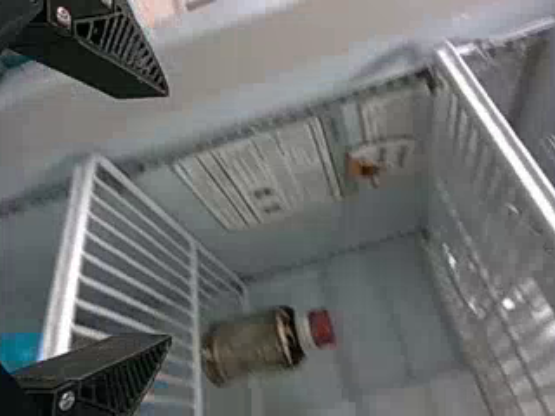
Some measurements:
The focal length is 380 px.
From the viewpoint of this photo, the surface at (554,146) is 40.4 cm away.
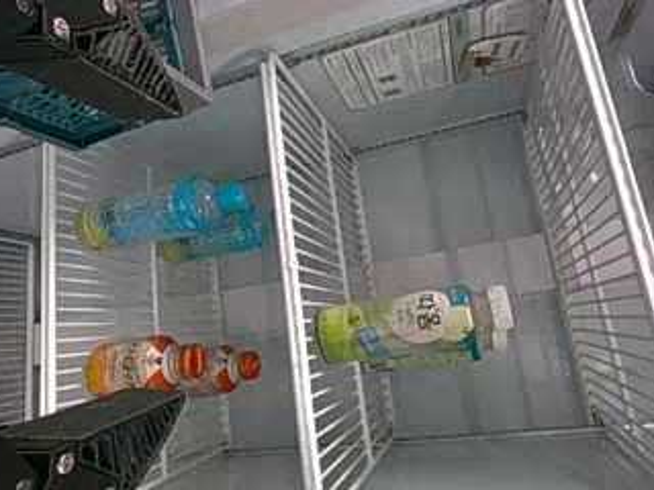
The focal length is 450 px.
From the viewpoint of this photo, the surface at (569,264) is 56.7 cm away.
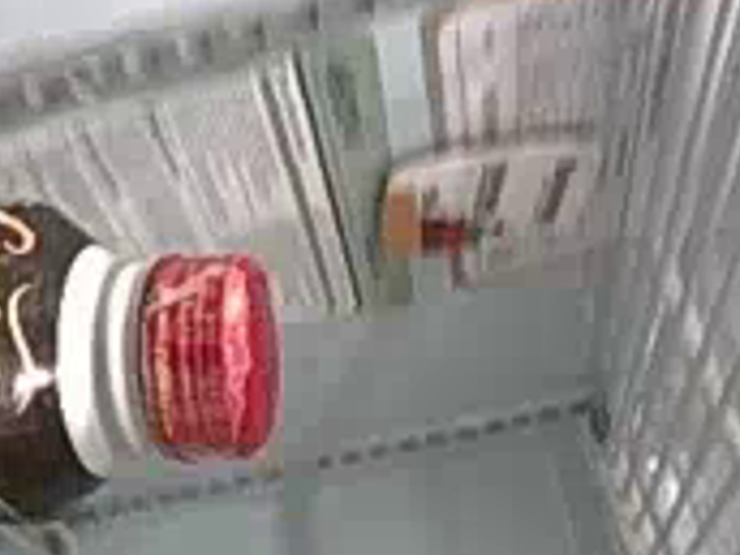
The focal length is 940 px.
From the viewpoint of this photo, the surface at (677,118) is 27.6 cm away.
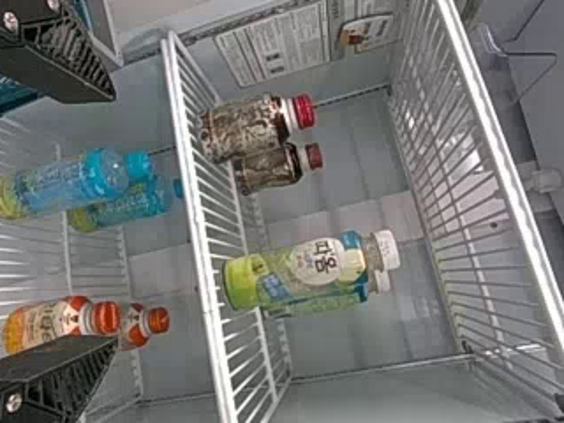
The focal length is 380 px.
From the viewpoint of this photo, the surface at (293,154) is 54.7 cm away.
